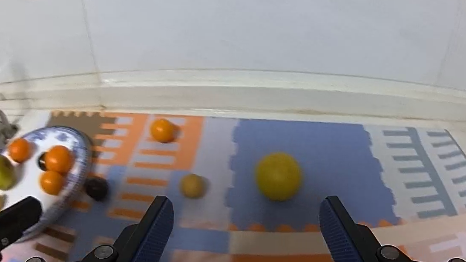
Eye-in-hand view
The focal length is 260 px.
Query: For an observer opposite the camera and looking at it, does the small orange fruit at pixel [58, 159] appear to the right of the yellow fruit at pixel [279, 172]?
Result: Yes
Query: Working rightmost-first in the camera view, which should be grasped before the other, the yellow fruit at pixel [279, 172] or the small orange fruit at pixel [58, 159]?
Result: The yellow fruit
